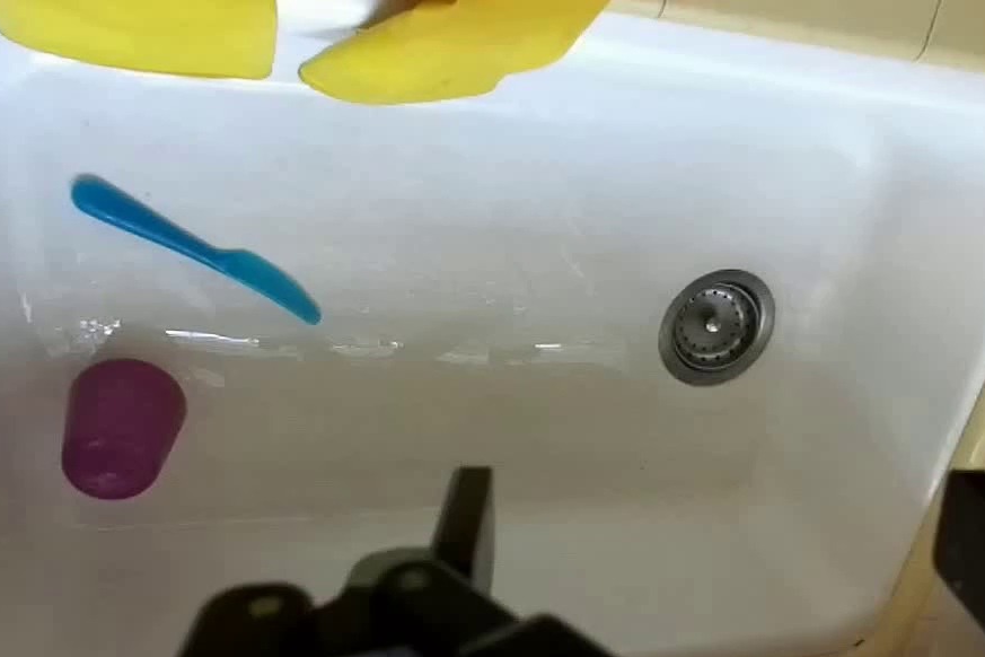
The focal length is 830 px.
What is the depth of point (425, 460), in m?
0.702
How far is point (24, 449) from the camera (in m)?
0.580
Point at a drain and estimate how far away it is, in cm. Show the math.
Position in the image: (717, 325)
Endpoints: (671, 373), (762, 282)
Size in pixels = sqrt((762 - 671)**2 + (373 - 282)**2) = 129 px
True size ~ 11.2 cm
Distance from the camera = focal length * true size / size in pixels = 830 * 11.2 / 129 = 72.1 cm
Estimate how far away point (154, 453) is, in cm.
55.0
